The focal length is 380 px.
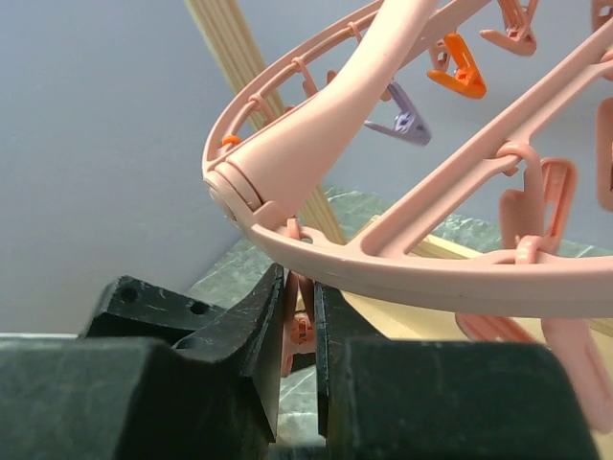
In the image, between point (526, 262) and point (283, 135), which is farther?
point (283, 135)

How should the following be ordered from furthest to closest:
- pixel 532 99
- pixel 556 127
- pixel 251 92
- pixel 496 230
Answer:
1. pixel 496 230
2. pixel 556 127
3. pixel 251 92
4. pixel 532 99

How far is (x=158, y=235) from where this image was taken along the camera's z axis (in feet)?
2.506

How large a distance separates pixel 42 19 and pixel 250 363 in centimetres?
72.1

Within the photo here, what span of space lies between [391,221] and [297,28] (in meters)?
0.620

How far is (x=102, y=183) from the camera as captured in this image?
0.672 meters

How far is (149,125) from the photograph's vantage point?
70.4 cm

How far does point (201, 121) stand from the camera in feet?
2.530

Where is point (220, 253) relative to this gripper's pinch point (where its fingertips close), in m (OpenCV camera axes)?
(-0.209, 0.040, 0.720)

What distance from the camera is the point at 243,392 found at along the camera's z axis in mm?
62

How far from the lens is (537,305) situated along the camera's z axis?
0.282 feet

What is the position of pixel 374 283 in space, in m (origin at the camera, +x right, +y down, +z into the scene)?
(0.016, 0.015, 0.100)

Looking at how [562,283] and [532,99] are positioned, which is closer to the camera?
[562,283]

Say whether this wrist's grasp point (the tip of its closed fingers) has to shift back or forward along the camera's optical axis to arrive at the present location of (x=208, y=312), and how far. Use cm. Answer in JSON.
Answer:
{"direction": "forward", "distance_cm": 3.0}

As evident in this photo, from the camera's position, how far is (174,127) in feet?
2.418

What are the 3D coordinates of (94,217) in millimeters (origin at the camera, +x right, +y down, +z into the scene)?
(-396, -20, 675)

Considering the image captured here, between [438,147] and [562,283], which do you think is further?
[438,147]

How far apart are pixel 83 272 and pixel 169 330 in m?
0.627

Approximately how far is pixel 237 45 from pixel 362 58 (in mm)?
297

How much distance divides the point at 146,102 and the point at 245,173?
2.187ft

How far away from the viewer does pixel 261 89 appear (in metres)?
0.188

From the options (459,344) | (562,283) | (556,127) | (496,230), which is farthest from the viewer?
(496,230)

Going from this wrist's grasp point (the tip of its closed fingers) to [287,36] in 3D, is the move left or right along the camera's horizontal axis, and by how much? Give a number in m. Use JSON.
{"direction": "left", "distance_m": 0.041}

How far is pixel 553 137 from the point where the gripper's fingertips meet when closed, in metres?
0.473

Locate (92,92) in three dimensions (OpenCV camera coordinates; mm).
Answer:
(-374, -229, 629)

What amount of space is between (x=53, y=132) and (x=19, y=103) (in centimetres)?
5.6

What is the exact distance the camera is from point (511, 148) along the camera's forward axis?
0.115 metres
